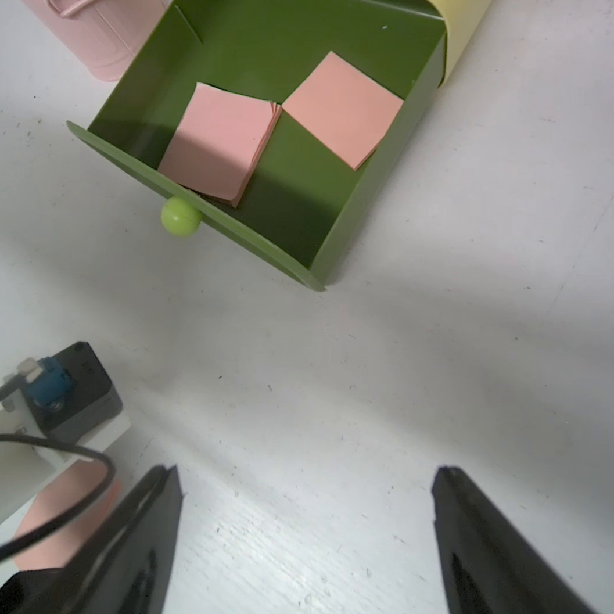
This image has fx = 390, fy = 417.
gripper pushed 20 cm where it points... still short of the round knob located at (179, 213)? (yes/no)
no

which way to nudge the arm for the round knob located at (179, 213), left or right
left

